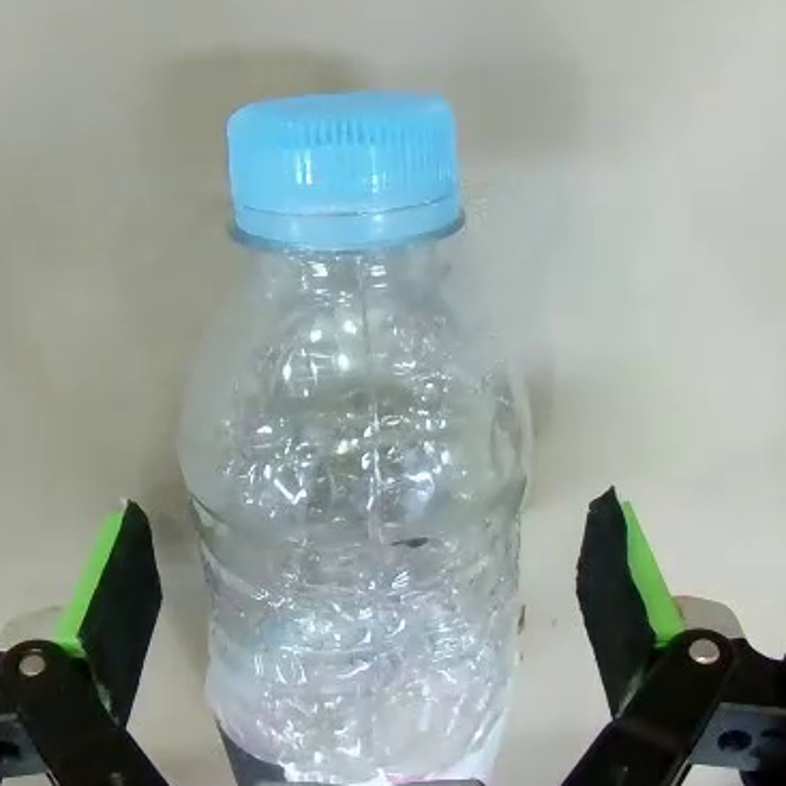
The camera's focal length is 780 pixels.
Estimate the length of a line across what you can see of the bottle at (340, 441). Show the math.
True size ≈ 5.1 cm
Endpoints: (178, 441), (521, 441)
Size in pixels = 521 - 178 = 343 px
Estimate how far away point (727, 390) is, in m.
0.161
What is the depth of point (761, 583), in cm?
18.9
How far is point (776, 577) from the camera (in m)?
0.189
